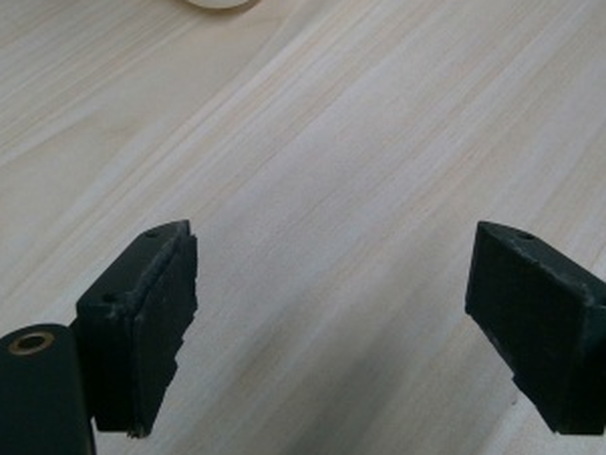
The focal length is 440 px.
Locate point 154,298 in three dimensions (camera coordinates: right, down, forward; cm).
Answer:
(-2.6, 1.2, 7.4)

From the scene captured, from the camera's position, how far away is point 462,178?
152mm

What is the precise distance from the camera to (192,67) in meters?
0.18

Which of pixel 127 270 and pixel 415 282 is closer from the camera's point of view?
pixel 127 270

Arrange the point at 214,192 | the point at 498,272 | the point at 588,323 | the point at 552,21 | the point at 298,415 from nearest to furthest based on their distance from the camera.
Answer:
the point at 588,323
the point at 498,272
the point at 298,415
the point at 214,192
the point at 552,21

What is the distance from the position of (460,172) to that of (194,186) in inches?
3.67

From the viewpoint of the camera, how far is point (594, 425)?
0.237 feet

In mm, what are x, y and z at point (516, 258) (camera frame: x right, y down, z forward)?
(40, 6, 82)

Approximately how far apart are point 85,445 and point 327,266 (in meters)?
0.10

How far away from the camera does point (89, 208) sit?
0.15 meters

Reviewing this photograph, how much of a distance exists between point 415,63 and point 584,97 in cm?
6.4

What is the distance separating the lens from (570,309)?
2.74 inches

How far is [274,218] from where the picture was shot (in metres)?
0.15

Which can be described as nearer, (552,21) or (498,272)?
(498,272)

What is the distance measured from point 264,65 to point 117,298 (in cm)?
13.4

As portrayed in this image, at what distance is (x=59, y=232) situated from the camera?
0.480ft

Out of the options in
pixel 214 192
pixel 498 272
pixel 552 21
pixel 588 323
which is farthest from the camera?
pixel 552 21

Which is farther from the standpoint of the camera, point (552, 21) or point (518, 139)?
point (552, 21)

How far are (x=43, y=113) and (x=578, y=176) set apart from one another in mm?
201

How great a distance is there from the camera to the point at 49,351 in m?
0.06

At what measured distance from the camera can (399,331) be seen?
0.426ft

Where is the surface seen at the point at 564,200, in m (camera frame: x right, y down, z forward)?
(0.088, -0.009, 0.147)
